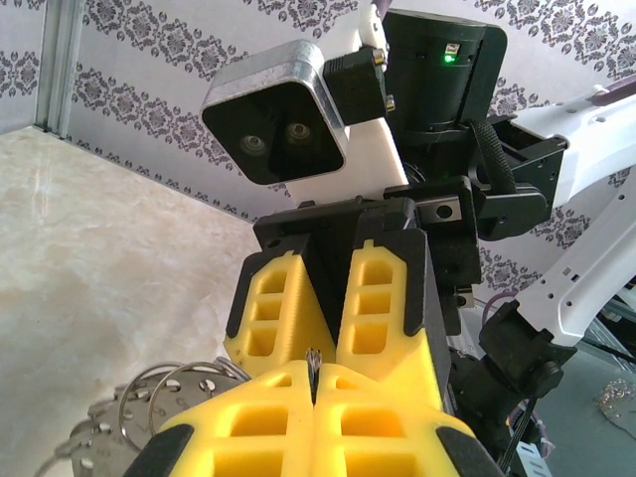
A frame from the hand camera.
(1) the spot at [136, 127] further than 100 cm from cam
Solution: nope
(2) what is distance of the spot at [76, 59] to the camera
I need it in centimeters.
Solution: Maybe 66.1 cm.
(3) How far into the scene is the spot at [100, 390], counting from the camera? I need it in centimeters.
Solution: About 32.0 cm.
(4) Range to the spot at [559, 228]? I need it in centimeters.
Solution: Depth: 71.7 cm.
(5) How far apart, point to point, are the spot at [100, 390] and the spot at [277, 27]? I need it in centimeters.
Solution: I get 56.1 cm.
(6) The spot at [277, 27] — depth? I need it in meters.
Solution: Its depth is about 0.615 m.
